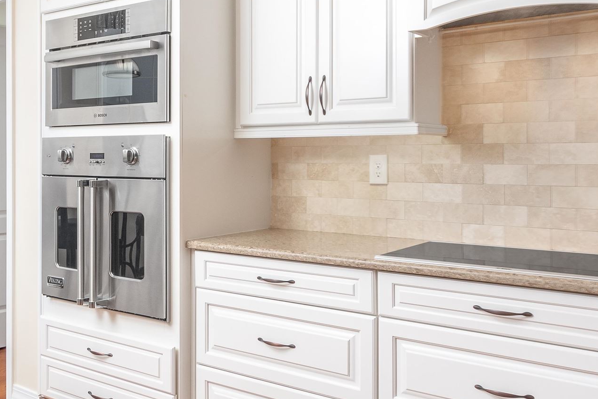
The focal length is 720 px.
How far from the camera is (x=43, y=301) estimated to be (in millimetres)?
3193

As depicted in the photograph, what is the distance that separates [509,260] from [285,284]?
722mm

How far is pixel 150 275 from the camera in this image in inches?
110

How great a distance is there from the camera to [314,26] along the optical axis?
8.97 ft

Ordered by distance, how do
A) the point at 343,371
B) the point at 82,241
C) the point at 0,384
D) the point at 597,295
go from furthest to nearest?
the point at 0,384, the point at 82,241, the point at 343,371, the point at 597,295

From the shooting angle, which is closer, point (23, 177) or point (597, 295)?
point (597, 295)

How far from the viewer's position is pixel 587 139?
2.59 meters

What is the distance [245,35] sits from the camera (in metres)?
2.91

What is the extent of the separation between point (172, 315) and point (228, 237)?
379 millimetres

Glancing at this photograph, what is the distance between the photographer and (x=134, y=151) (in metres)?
2.78

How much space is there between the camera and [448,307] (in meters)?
2.27

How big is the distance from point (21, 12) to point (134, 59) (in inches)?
35.1

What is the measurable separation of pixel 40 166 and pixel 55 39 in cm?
59

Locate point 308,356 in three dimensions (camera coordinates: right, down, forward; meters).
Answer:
(0.01, 0.53, 2.54)

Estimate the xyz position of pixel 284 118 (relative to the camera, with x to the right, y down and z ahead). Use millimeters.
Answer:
(-69, -323, 2830)

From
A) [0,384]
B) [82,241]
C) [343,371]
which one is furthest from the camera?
[0,384]

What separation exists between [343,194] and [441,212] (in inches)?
16.4

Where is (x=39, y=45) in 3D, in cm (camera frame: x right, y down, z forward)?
(-121, -72, 314)

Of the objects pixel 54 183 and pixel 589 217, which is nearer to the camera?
pixel 589 217

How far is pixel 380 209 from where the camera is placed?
3.00 metres

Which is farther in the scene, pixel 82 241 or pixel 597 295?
pixel 82 241

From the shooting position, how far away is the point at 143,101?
9.09 ft

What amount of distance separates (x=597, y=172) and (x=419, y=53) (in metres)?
0.69
